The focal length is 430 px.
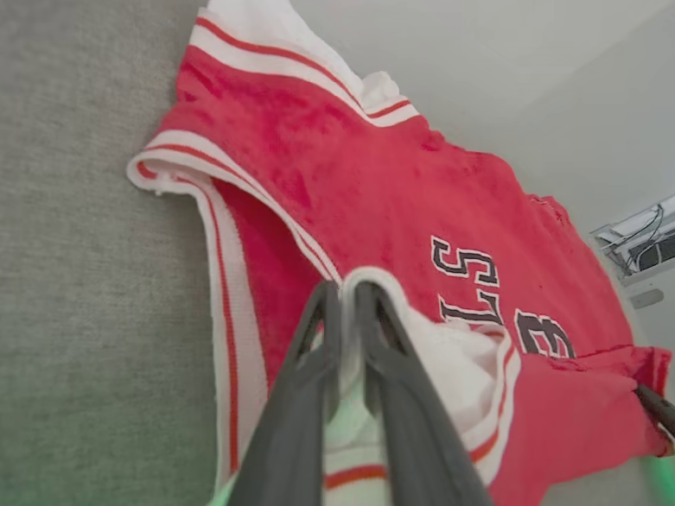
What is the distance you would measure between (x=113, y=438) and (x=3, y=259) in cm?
6.1

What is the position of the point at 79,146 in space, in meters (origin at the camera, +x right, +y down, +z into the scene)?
(-0.095, -0.040, 0.157)

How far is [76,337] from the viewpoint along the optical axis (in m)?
0.13

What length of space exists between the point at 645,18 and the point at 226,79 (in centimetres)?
61.7

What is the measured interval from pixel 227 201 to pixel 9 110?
0.267 feet

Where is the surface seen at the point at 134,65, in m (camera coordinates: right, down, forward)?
(-0.093, -0.087, 0.192)

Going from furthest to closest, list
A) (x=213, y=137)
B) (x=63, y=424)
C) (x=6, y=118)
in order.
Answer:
(x=213, y=137), (x=6, y=118), (x=63, y=424)

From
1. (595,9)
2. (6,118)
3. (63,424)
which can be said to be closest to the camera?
(63,424)

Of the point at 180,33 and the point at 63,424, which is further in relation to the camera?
the point at 180,33

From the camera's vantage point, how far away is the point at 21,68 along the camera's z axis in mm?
160

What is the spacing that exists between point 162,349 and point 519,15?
552 mm

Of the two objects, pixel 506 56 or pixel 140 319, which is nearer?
pixel 140 319

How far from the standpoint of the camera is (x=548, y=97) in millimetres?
627

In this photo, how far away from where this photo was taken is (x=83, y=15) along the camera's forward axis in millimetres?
189

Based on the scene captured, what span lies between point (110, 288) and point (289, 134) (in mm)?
112

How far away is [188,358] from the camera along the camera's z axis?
142mm

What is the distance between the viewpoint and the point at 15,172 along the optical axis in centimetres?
13.9

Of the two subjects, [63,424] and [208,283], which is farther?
[208,283]

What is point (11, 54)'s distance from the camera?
0.525 ft

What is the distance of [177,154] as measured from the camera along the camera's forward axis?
6.37 inches

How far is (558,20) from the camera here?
51.1cm

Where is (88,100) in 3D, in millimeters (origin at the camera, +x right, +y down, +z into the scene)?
(-100, -62, 170)

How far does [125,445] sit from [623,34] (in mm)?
718
